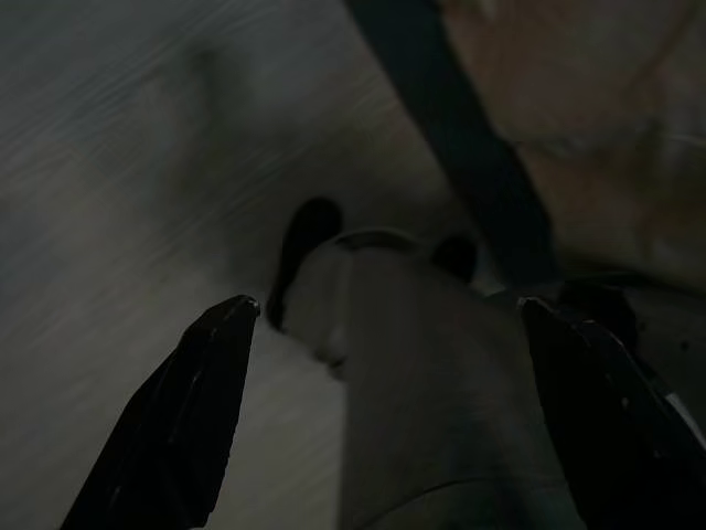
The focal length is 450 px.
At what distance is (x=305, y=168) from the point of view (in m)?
0.570

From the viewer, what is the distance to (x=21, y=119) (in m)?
0.509

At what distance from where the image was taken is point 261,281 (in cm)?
57.7

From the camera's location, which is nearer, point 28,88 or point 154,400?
point 154,400

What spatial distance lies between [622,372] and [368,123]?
540 millimetres

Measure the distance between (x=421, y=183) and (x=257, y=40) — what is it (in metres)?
0.271

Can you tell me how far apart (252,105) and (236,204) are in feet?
0.401

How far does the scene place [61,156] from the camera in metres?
0.522

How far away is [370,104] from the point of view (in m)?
0.574

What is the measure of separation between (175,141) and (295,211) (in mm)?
164

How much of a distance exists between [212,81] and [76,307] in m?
0.324

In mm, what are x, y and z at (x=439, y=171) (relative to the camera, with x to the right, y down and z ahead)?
(111, -124, 609)

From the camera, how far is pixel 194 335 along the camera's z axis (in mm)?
85

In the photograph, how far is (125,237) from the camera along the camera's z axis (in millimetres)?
549

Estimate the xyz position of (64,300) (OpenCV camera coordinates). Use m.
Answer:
(-0.361, 0.046, 0.551)

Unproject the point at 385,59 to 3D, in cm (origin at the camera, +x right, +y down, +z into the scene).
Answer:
(3.5, -25.5, 55.9)

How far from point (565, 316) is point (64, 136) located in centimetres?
59.5

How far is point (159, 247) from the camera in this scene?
55.7cm

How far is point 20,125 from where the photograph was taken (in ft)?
1.673

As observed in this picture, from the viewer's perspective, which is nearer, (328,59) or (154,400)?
(154,400)
